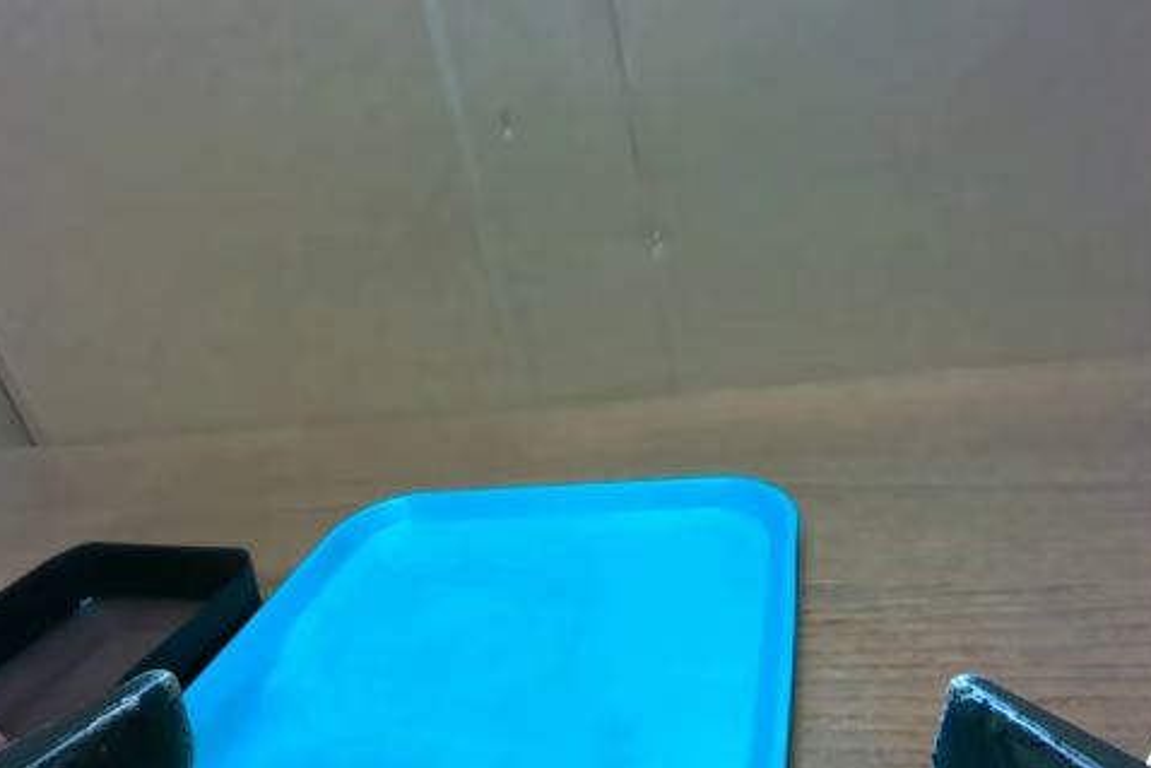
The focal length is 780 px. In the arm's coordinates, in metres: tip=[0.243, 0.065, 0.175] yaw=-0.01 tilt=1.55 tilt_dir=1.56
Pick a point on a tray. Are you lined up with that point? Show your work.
Tray: pixel (545, 639)
Where the gripper would land if it went straight down: below the image
Error right in the image ≈ -0.050 m
Error up in the image ≈ 0.238 m
Image right, in the arm's axes = (cos(yaw), sin(yaw)) = (cos(-0.01), sin(-0.01)) = (1.000, -0.010)
Image up, in the arm's axes = (-sin(yaw), cos(yaw)) = (0.010, 1.000)
Move = error right · image right + error up · image up = -0.050 · (1.000, -0.010) + 0.238 · (0.010, 1.000) = (-0.048, 0.238) m
Goal = tip + move = (0.243, 0.065) + (-0.048, 0.238) = (0.195, 0.303) m
Length of the move = √((-0.048)² + 0.238²) = 0.243 m
Lined up (within 0.02 m)? 0.243 ≥ 0.02, so no
